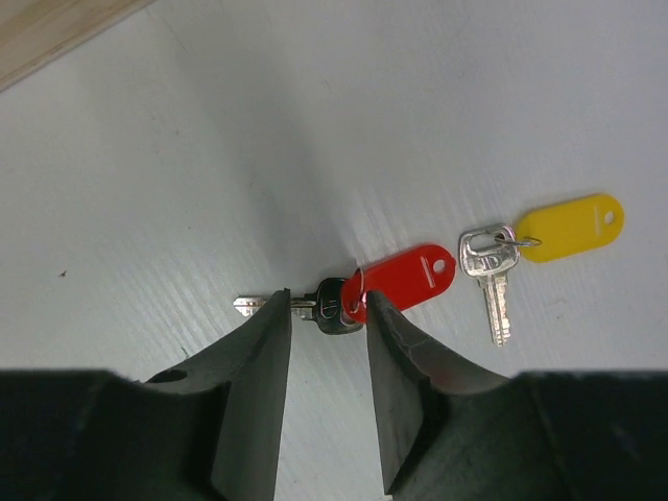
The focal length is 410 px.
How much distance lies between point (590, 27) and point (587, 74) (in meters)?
0.017

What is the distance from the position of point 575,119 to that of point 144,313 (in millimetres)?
190

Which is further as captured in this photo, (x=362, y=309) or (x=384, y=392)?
(x=362, y=309)

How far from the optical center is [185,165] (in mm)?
153

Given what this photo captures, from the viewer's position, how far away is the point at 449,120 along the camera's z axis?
0.159m

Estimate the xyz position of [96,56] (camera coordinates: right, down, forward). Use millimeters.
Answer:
(-85, -70, 144)

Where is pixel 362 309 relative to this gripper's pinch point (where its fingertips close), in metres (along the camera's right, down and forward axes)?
(0.013, 0.006, 0.014)

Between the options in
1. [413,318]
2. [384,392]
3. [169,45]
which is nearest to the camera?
[384,392]

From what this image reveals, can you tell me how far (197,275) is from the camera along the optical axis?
0.160 meters

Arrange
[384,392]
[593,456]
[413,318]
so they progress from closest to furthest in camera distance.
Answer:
[593,456]
[384,392]
[413,318]

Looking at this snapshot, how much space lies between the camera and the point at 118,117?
148mm

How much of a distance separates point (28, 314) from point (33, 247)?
2.7cm

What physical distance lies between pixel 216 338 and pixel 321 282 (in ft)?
0.160

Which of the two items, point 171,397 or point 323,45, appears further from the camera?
point 323,45

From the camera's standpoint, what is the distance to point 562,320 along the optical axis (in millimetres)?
178

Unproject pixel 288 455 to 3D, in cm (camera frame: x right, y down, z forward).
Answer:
(-2.0, 8.9, 17.7)

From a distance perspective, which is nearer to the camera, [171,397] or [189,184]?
[171,397]

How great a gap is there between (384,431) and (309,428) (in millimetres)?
76

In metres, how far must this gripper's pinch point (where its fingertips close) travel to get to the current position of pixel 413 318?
0.043

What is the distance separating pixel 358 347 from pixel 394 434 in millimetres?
79

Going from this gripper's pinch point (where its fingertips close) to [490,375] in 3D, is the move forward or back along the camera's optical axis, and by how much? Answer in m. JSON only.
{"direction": "back", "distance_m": 0.075}

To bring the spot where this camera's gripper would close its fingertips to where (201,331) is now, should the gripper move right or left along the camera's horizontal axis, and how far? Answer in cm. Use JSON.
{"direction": "left", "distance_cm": 5.1}

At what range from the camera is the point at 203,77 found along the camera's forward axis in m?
0.149

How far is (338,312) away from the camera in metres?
0.165

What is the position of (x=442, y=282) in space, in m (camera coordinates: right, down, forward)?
(0.044, 0.012, 0.167)

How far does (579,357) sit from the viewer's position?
0.182 m

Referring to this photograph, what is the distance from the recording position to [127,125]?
0.149m
